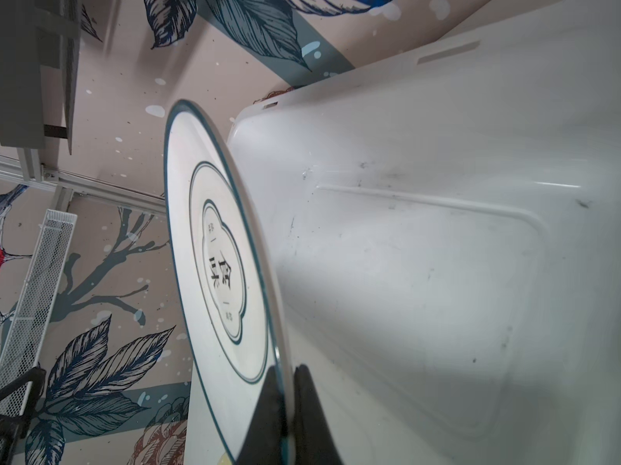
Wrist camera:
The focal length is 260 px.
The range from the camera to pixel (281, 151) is 417 millimetres.
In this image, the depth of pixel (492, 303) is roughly 249 millimetres.
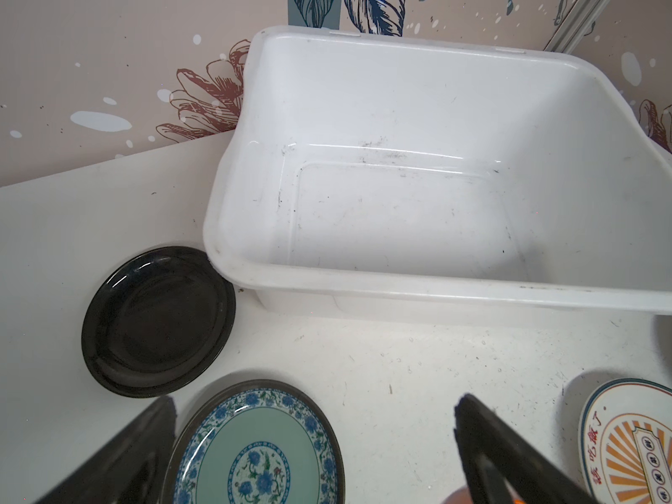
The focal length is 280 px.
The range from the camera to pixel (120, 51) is 317 millimetres.
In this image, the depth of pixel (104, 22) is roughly 292 millimetres.
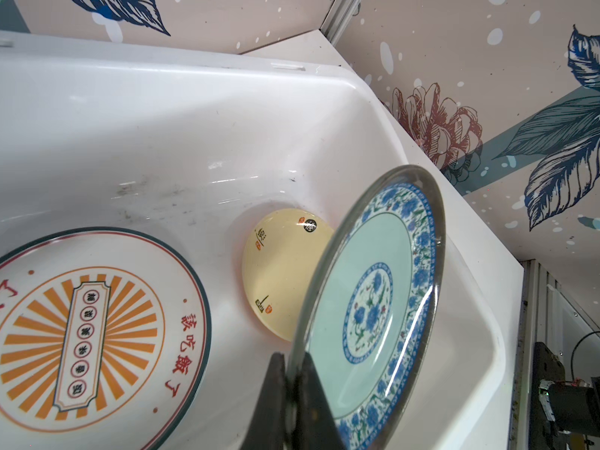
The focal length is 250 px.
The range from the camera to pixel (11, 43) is 132 millimetres.
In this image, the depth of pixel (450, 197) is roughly 571 millimetres.
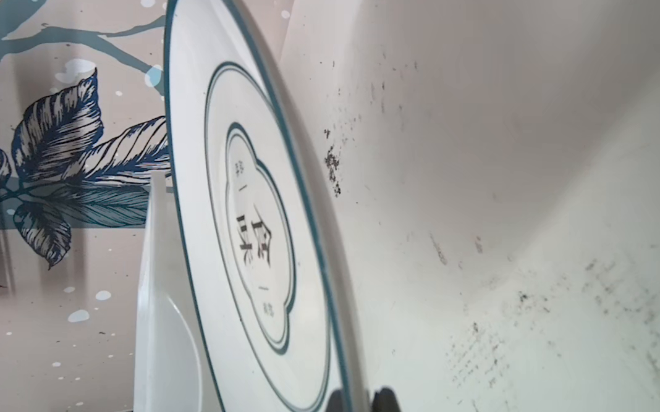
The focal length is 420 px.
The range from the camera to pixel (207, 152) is 186 millimetres.
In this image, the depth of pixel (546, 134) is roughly 174 millimetres.
